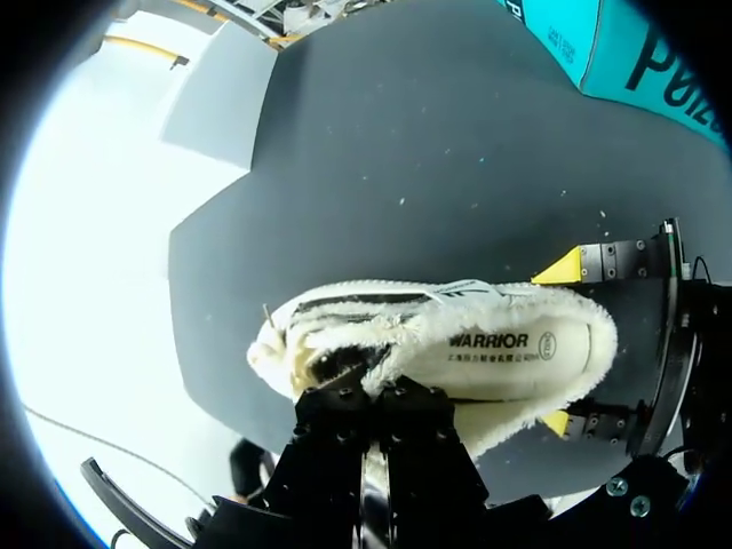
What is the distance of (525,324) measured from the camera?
0.126 metres

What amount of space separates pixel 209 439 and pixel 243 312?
149.4cm

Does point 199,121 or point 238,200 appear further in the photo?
point 238,200

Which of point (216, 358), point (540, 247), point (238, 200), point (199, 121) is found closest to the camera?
point (540, 247)

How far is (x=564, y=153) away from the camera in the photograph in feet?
0.404

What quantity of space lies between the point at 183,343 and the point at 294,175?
0.432 metres

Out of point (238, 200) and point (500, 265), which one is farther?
point (238, 200)

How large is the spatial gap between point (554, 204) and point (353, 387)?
0.569 feet

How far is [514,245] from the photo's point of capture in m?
0.147

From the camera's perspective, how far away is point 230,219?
281mm

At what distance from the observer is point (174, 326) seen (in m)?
0.405

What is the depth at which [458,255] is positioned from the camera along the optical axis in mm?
164

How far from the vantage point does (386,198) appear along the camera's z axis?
18.7 centimetres

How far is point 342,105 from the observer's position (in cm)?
20.4

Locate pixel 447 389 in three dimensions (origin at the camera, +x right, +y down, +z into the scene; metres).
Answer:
(0.045, 0.068, 0.139)

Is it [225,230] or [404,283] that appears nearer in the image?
[404,283]

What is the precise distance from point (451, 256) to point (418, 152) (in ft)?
0.294

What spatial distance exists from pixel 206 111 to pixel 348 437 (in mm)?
348

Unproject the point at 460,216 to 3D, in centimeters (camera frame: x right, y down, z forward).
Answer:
(6.0, -4.8, 16.3)

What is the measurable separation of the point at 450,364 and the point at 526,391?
0.178 feet

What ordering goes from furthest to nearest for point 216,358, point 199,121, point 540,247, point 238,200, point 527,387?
point 216,358, point 238,200, point 199,121, point 540,247, point 527,387

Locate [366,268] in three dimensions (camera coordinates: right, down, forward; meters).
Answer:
(-0.008, -0.012, 0.195)

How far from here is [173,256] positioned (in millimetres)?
397
